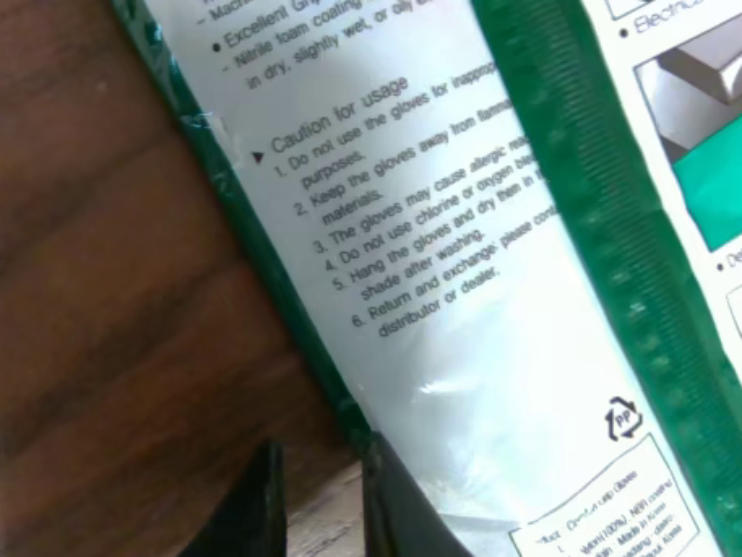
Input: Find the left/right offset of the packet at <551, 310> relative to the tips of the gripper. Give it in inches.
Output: 1.8 in right
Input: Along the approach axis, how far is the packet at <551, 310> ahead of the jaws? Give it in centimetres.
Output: 2.0 cm
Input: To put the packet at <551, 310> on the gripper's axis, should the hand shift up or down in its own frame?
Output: up
